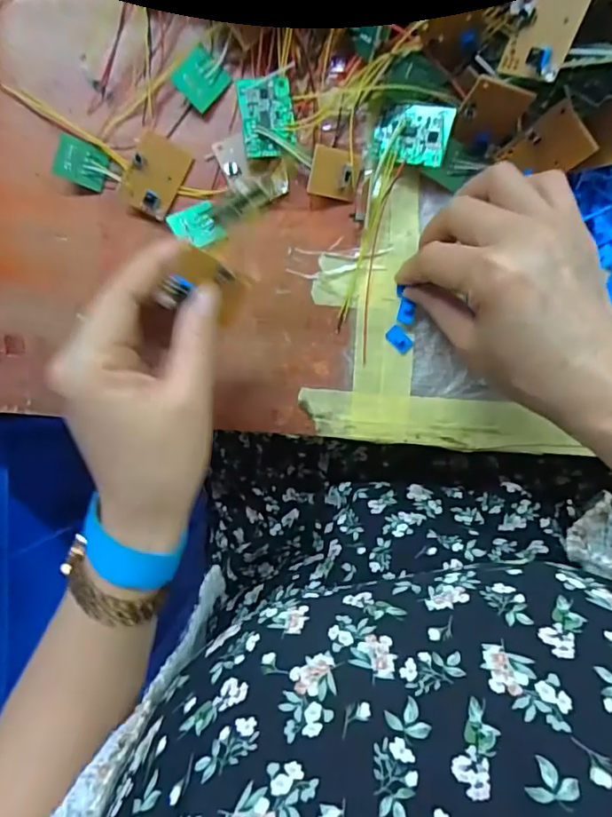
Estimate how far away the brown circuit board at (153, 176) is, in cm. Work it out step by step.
Edges: (170, 139), (135, 210)
True size ≈ 4.7 cm
Apparent size = √((170 - 135)² + (210 - 139)²) = 79 px
Focal length ≈ 540 px
Depth = focal length · true size / apparent size = 540 · 4.7 / 79 = 32.1 cm
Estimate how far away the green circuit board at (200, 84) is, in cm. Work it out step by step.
Edges: (218, 60), (183, 97)
True size ≈ 3.0 cm
Apparent size = √((218 - 183)² + (97 - 60)²) = 51 px
Depth = focal length · true size / apparent size = 540 · 3.0 / 51 = 31.8 cm
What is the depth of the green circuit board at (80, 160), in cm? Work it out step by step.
Edges: (55, 153), (107, 175)
True size ≈ 3.5 cm
Apparent size = √((107 - 55)² + (175 - 153)²) = 56 px
Depth = focal length · true size / apparent size = 540 · 3.5 / 56 = 33.8 cm
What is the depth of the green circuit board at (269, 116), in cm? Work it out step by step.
Edges: (261, 77), (272, 158)
True size ≈ 4.8 cm
Apparent size = √((272 - 261)² + (158 - 77)²) = 82 px
Depth = focal length · true size / apparent size = 540 · 4.8 / 82 = 31.6 cm
